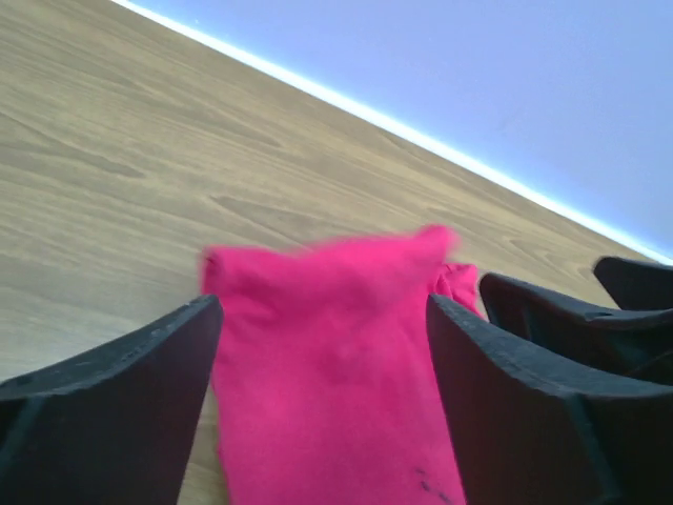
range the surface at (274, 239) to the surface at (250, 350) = 8.8 centimeters.
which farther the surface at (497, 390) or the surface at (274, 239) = The surface at (274, 239).
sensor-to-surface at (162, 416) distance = 10.7 centimeters.
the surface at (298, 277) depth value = 30.2 centimeters.
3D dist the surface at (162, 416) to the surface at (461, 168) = 39.0 centimeters.
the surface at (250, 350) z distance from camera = 27.6 centimeters.
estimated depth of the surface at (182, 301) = 27.6 centimeters.
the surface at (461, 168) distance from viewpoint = 42.9 centimeters.
